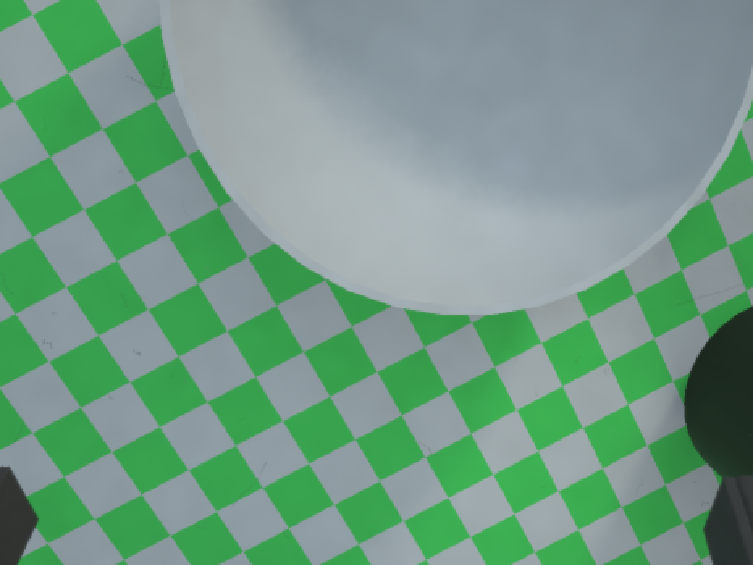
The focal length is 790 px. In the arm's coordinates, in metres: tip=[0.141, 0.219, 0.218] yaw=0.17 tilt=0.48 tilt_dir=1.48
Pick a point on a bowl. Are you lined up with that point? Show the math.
Bowl: pixel (464, 92)
Spot straight below the gripper: (351, 261)
Error right in the image ≈ 0.043 m
Error up in the image ≈ 0.055 m
Image right, in the arm's axes = (cos(yaw), sin(yaw)) = (cos(0.17), sin(0.17)) = (0.986, 0.169)
Image up, in the arm's axes = (-sin(yaw), cos(yaw)) = (-0.169, 0.986)
Move = error right · image right + error up · image up = 0.043 · (0.986, 0.169) + 0.055 · (-0.169, 0.986) = (0.033, 0.061) m
Goal = tip + move = (0.141, 0.219) + (0.033, 0.061) = (0.174, 0.280) m
Length of the move = √(0.033² + 0.061²) = 0.069 m
Lined up (within 0.02 m)? 0.069 ≥ 0.02, so no
